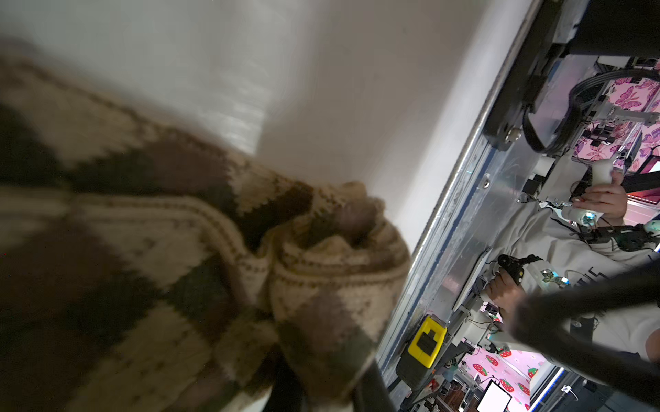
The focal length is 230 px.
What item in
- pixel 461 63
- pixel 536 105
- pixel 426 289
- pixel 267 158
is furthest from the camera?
pixel 426 289

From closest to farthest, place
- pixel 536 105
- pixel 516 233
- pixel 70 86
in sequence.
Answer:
pixel 70 86 → pixel 536 105 → pixel 516 233

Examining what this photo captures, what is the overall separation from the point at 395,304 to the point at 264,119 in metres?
0.055

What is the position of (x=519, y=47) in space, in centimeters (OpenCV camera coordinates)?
(11.8, -9.2, 14.2)

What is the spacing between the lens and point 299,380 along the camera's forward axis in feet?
0.209

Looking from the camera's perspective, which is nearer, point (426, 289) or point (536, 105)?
point (536, 105)

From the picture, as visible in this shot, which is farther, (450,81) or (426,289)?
(426,289)

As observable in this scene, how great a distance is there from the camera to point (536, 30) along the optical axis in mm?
140

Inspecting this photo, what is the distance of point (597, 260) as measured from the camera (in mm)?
684

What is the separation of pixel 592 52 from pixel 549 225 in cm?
85.2

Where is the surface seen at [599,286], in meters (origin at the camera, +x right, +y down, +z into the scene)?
(0.088, 0.025, 0.075)

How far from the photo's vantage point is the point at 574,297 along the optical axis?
0.250 ft

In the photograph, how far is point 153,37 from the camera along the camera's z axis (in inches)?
1.43

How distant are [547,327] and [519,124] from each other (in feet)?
0.531

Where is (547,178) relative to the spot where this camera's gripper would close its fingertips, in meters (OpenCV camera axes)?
(0.650, -0.129, 0.591)

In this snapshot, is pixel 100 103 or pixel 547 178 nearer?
pixel 100 103

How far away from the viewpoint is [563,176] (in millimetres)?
680

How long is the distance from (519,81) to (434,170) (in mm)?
82

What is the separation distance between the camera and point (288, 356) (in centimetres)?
6.0

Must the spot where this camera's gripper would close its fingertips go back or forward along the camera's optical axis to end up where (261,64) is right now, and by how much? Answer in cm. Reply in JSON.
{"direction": "back", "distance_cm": 4.6}

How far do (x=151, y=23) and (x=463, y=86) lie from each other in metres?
0.126

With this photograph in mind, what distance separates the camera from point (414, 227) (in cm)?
15.8

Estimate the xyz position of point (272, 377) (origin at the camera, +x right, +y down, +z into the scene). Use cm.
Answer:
(-1.9, 5.1, 7.4)

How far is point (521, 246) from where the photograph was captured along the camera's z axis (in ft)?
2.673

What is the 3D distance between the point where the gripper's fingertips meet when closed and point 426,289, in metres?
0.193

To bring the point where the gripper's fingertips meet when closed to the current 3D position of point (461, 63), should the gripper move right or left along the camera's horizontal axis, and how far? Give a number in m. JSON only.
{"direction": "right", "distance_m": 0.060}

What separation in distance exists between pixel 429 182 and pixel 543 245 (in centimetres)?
92.0
